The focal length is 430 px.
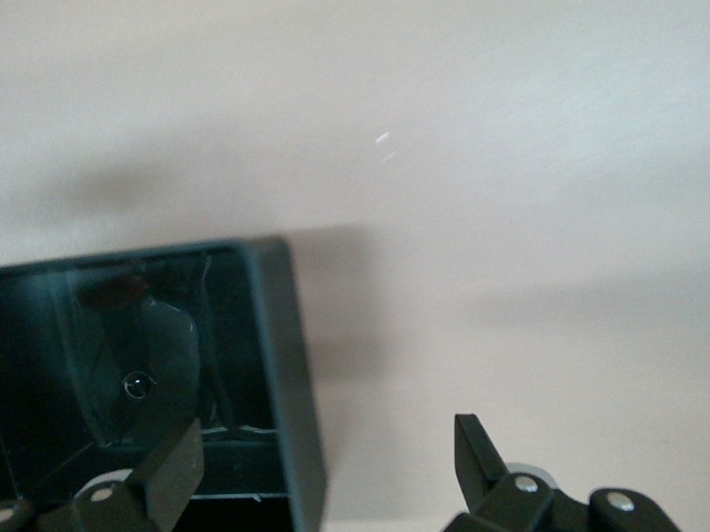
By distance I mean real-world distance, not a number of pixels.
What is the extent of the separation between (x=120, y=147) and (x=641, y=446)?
46.3 cm

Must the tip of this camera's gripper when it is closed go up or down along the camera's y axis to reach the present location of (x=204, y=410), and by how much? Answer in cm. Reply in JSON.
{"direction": "down", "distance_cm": 5.7}

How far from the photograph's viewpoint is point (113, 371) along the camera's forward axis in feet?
1.152

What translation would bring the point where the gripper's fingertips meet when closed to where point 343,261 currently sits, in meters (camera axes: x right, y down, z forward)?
(0.000, -0.065, 0.165)

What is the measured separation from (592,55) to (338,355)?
278 millimetres

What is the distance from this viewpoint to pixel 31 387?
0.363m

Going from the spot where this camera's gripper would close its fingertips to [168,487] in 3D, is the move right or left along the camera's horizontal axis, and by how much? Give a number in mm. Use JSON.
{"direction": "left", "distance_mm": 44}

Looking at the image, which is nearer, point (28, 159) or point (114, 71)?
point (114, 71)

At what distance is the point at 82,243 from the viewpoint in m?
0.350

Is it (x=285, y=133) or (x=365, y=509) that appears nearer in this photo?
(x=285, y=133)

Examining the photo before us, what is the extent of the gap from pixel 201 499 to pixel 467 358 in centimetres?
25.4

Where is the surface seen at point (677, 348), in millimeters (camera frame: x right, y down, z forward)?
(232, 59, 308)

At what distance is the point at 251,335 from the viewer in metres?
0.332

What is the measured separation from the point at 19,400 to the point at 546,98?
485mm

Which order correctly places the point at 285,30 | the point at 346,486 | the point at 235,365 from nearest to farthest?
1. the point at 285,30
2. the point at 235,365
3. the point at 346,486

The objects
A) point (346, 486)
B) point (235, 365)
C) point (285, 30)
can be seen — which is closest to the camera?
point (285, 30)

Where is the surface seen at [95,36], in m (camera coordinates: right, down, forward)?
(-0.197, -0.175, 0.320)

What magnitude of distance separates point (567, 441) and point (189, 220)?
1.124 feet

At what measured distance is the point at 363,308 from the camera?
33.4 cm

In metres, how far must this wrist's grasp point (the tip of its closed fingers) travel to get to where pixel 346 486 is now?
0.238

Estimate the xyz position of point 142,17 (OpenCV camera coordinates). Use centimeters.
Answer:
(-15.9, -18.5, 31.3)

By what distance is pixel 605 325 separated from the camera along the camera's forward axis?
0.312 meters

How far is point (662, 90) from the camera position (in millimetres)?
279

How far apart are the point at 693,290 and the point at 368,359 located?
23.9cm

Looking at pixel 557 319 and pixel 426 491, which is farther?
pixel 426 491

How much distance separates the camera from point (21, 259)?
0.360 meters

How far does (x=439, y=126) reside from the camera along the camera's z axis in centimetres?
30.2
